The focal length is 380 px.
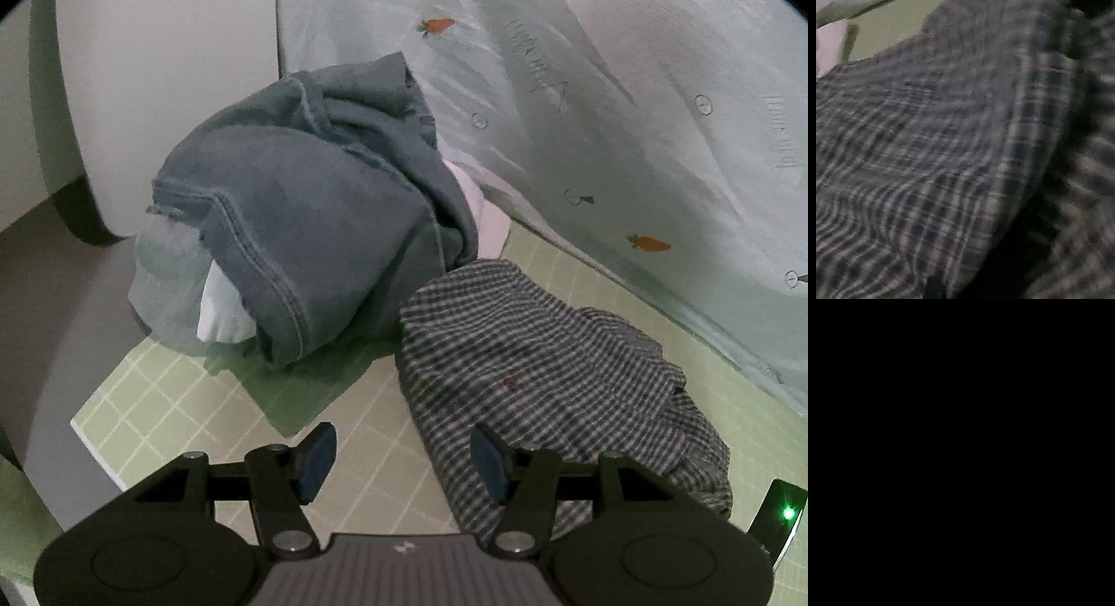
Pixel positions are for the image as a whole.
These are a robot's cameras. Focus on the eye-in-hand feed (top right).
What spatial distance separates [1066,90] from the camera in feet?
0.48

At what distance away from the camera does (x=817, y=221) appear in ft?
0.65

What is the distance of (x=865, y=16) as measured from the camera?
19.85 inches

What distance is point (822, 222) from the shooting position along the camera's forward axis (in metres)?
0.20

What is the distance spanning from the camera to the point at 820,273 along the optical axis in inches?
6.79

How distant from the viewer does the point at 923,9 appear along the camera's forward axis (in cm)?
42.6
